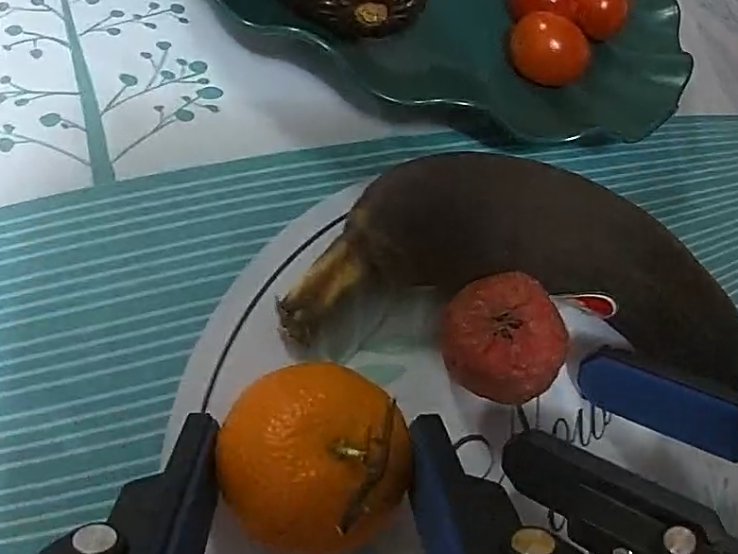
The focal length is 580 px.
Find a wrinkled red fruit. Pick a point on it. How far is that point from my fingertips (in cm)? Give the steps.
Where the fingertips would meet: at (303, 436), depth ≈ 13.1 cm
Wrinkled red fruit: at (505, 338), depth ≈ 12.6 cm
Forward = object depth − fingertip depth = 12.6 − 13.1 = -0.5 cm
Right of the fingertips ≈ 4.6 cm
Down from the fingertips ≈ -2.3 cm
Total distance = √(forward² + right² + down²) = √((-0.5)² + 4.6² + (-2.3)²) = 5.2 cm
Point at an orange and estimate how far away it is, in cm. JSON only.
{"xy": [313, 460], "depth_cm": 10.1}
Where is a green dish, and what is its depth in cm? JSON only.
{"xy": [631, 91], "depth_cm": 19.3}
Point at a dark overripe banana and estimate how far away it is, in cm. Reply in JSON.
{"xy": [545, 222], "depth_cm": 13.7}
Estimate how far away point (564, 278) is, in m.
0.142
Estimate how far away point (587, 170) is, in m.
0.189
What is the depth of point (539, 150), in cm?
18.5
